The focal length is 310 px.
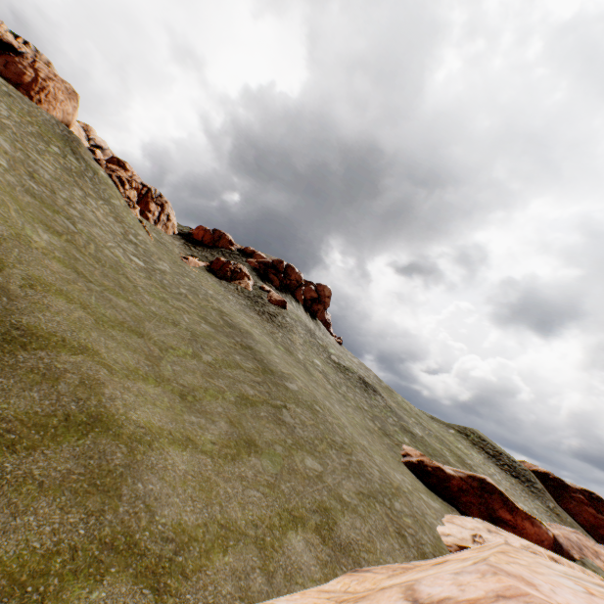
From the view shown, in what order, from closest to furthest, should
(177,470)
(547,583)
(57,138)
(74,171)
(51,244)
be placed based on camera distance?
(547,583) → (177,470) → (51,244) → (74,171) → (57,138)

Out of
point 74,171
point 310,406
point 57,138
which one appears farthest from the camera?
point 57,138

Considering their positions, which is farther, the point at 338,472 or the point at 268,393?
the point at 268,393

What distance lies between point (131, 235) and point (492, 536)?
3314 cm

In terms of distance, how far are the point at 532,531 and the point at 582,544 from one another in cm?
1892

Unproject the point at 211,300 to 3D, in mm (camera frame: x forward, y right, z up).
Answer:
(29330, -8372, 154)

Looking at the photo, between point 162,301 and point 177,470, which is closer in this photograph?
point 177,470

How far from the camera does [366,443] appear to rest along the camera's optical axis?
71.1 ft

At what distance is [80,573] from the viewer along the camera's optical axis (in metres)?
5.43

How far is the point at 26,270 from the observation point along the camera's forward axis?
448 inches

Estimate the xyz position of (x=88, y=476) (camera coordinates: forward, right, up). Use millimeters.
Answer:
(6865, -4614, -3779)

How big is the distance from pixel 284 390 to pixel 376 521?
8.49m

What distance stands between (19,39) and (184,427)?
73.2 m

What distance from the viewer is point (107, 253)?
65.2 ft

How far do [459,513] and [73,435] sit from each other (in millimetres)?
27085

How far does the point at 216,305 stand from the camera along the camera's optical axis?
94.1 ft

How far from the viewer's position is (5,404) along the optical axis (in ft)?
23.3

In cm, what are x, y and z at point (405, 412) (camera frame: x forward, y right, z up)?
(4403, 1467, -1565)

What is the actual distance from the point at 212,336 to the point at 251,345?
380 cm

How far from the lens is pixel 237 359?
1989 centimetres

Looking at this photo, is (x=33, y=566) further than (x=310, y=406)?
No

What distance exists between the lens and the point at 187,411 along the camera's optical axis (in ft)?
38.6

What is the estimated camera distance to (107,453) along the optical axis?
7.53m
